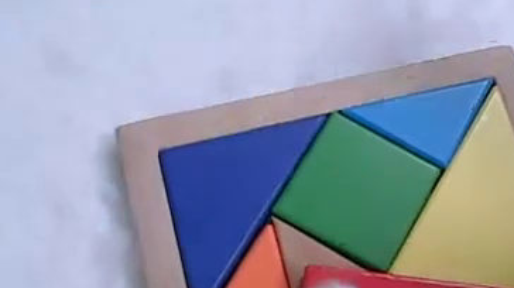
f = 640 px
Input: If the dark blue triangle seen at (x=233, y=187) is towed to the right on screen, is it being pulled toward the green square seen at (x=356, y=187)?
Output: yes
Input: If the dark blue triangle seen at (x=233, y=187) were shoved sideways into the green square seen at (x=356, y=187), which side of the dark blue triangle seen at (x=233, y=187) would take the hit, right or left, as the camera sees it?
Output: right
